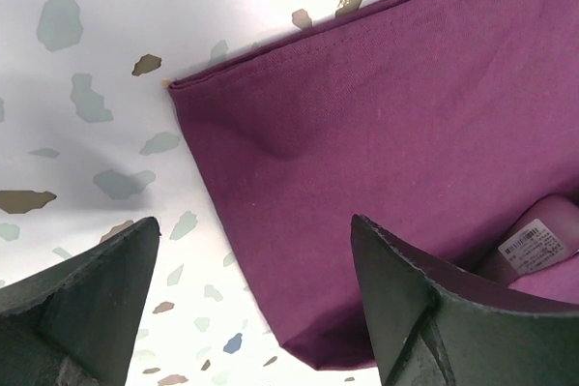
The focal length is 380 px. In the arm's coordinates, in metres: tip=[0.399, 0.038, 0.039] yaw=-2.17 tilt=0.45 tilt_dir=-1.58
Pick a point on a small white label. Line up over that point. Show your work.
Small white label: pixel (535, 249)
Going straight down, the gripper lands at: (237, 186)
Error right in the image ≈ 0.224 m
Error up in the image ≈ -0.112 m
Image right, in the arm's axes = (cos(yaw), sin(yaw)) = (cos(-2.17), sin(-2.17)) = (-0.564, -0.826)
Image up, in the arm's axes = (-sin(yaw), cos(yaw)) = (0.826, -0.564)
Move = error right × image right + error up × image up = 0.224 × (-0.564, -0.826) + (-0.112) × (0.826, -0.564) = (-0.219, -0.122) m
New position = tip + move = (0.399, 0.038) + (-0.219, -0.122) = (0.180, -0.084) m
Length of the move = √((-0.219)² + (-0.122)²) = 0.251 m
Lined up before moving (within 0.02 m)? 0.251 ≥ 0.02, so no
